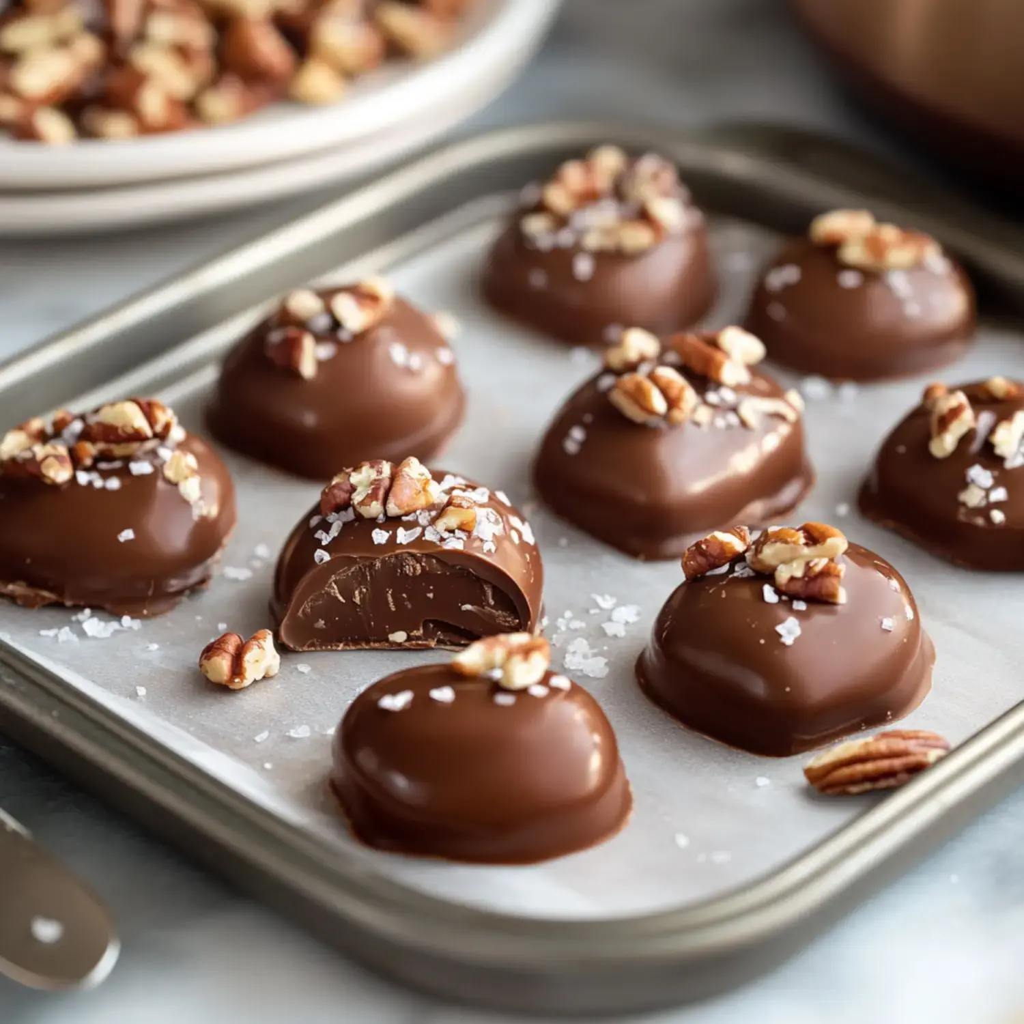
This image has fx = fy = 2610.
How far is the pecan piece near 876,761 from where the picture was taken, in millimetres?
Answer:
It's roughly 365 mm from the lens.
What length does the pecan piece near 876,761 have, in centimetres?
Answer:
Somewhere around 2.0 cm.
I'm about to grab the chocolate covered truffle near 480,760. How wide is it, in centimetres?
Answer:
I'd estimate 3.9 cm.
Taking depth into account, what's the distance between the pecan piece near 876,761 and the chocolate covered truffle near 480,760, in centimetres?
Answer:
That's roughly 5.6 cm.
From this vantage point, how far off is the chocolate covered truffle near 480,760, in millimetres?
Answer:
Approximately 353 mm.
